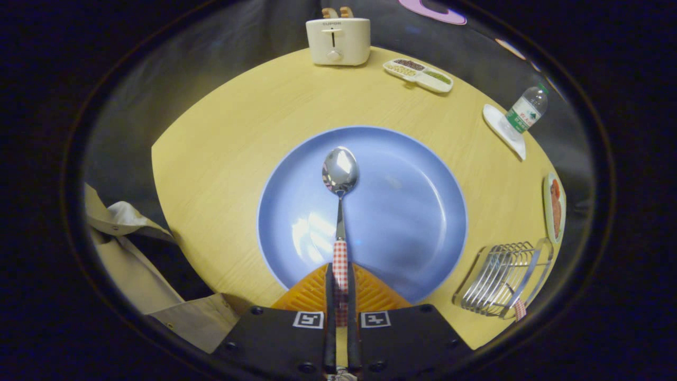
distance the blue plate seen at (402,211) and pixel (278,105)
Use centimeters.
It's about 27.4 cm.
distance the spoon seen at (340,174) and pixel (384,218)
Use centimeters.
It's about 6.9 cm.
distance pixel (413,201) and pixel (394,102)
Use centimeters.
It's about 19.8 cm.
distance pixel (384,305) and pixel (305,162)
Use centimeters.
It's about 17.0 cm.
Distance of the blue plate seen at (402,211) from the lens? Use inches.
7.0 in.
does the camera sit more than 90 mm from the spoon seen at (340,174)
yes
